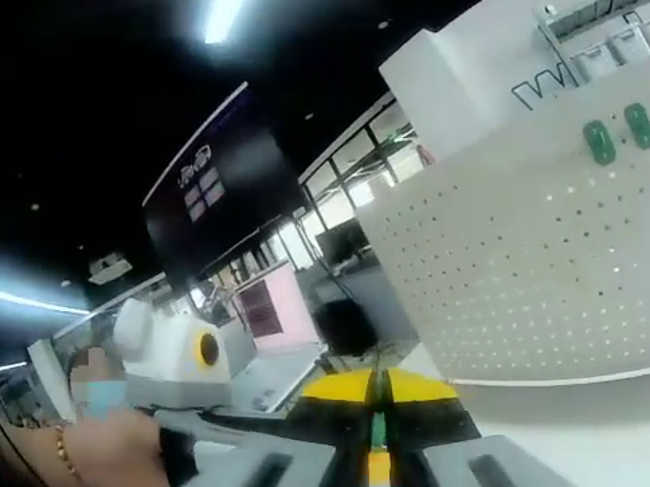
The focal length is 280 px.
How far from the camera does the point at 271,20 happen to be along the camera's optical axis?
1.73 meters

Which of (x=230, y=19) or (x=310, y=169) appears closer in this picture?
(x=230, y=19)

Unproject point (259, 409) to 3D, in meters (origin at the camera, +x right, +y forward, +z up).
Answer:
(-0.156, 0.533, -0.358)

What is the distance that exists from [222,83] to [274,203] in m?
2.34

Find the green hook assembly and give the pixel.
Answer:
[378,429]

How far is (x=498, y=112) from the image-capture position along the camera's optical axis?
2.10 meters

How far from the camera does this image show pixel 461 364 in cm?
41.7

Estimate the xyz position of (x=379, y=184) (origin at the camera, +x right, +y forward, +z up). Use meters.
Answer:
(0.836, 4.310, 0.923)

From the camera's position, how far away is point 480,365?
1.263 feet

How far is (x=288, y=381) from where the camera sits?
605mm

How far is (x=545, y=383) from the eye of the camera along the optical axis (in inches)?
11.47

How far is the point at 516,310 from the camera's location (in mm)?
300

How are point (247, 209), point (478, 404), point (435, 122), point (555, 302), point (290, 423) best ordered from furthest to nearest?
point (435, 122) → point (247, 209) → point (478, 404) → point (555, 302) → point (290, 423)

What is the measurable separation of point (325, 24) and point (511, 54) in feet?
5.61

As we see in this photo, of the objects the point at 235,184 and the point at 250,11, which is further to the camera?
the point at 250,11

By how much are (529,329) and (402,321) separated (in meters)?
2.44

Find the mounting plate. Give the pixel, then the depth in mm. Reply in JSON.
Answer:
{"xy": [572, 255], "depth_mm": 219}

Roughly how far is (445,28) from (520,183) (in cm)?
299.2

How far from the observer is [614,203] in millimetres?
163
